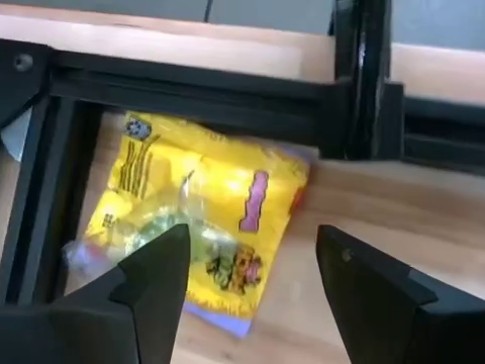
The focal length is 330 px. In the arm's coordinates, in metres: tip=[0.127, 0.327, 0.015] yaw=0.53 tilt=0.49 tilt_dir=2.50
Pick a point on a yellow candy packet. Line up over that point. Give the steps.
Yellow candy packet: pixel (204, 211)
Where the gripper would land: (262, 239)
Error right in the image ≈ -0.023 m
Error up in the image ≈ 0.011 m
Image right, in the arm's axes = (cos(yaw), sin(yaw)) = (cos(0.53), sin(0.53)) = (0.863, 0.506)
Image up, in the arm's axes = (-sin(yaw), cos(yaw)) = (-0.506, 0.863)
Move = error right × image right + error up × image up = -0.023 × (0.863, 0.506) + 0.011 × (-0.506, 0.863) = (-0.025, -0.002) m
Target = tip + move = (0.127, 0.327) + (-0.025, -0.002) = (0.102, 0.325) m
Length of the move = √((-0.025)² + (-0.002)²) = 0.025 m
Lined up before moving (within 0.02 m)? 0.025 ≥ 0.02, so no
